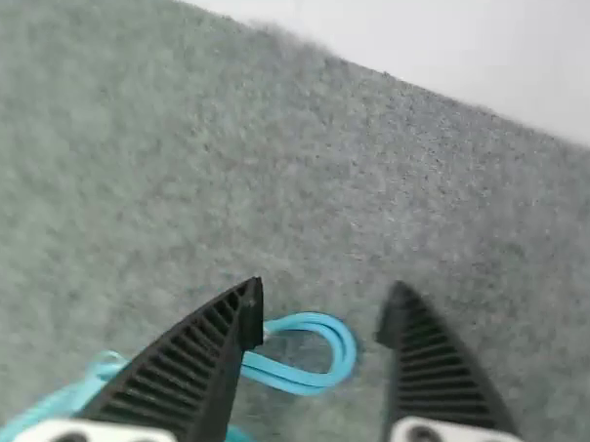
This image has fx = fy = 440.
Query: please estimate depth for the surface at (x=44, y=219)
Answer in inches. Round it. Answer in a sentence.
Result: In camera coordinates, the surface at (x=44, y=219) has a depth of 10 inches.
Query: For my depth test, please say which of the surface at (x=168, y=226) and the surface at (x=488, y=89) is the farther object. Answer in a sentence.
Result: Comparing the surface at (x=488, y=89) and the surface at (x=168, y=226), the more distant object is the surface at (x=488, y=89).
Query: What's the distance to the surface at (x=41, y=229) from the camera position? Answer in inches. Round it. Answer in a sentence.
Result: The camera sees the surface at (x=41, y=229) at a depth of 10 inches.
